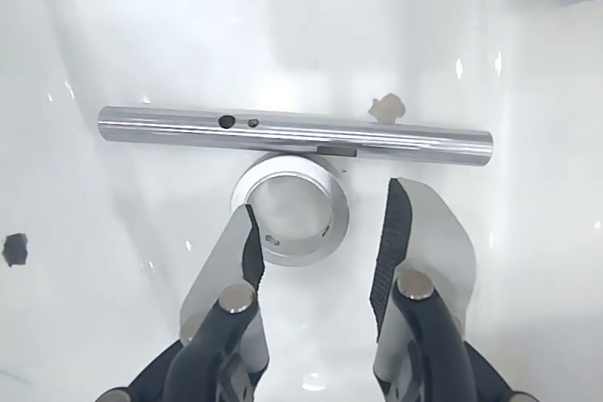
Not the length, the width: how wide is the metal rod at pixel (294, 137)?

1.7cm

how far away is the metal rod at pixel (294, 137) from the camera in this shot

14.9cm

